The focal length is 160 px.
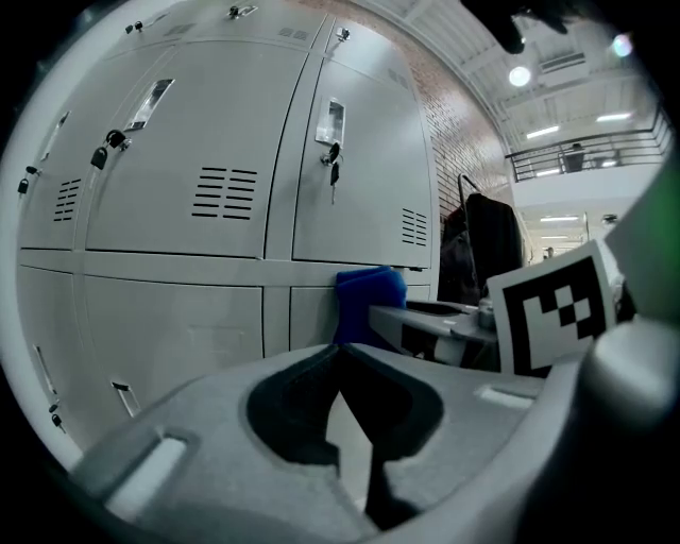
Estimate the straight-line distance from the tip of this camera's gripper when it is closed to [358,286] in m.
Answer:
0.076

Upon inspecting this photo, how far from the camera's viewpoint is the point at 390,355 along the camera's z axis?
8.5cm

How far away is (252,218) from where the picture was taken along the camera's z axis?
16.3cm

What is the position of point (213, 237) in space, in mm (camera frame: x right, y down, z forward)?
(-138, -34, 146)

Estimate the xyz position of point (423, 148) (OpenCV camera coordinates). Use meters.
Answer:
(0.189, -0.275, 0.288)

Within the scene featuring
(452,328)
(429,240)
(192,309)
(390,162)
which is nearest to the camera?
(452,328)

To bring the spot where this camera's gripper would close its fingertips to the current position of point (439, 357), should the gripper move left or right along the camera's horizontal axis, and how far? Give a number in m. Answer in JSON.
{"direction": "right", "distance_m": 0.058}

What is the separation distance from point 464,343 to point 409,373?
0.151 feet

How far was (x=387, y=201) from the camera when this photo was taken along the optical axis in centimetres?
24.3

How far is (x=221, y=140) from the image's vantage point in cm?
13.7

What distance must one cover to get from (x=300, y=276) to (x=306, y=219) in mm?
71

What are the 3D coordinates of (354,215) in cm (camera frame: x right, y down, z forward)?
(2.0, -7.6, 21.8)

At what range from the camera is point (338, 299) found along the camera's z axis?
0.633 feet

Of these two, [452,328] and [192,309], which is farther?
[192,309]

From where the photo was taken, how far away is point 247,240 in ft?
0.532

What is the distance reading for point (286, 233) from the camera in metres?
0.181

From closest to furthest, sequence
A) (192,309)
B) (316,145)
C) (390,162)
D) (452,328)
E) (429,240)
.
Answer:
(452,328) → (192,309) → (316,145) → (390,162) → (429,240)

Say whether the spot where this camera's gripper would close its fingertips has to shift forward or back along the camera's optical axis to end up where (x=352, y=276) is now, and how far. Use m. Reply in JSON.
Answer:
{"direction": "forward", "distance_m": 0.077}

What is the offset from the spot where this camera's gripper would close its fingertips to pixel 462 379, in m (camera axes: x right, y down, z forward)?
(0.046, -0.005, -0.058)

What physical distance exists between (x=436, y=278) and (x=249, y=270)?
13.11 inches

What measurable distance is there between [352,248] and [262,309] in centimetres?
13.8

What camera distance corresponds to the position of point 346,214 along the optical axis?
0.213 meters

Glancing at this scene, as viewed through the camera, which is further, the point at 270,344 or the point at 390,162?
the point at 390,162

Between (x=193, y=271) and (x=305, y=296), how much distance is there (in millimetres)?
132

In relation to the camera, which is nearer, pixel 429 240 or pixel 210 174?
pixel 210 174

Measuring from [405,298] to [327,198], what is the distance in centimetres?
15.5

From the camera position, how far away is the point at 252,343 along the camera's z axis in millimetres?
167
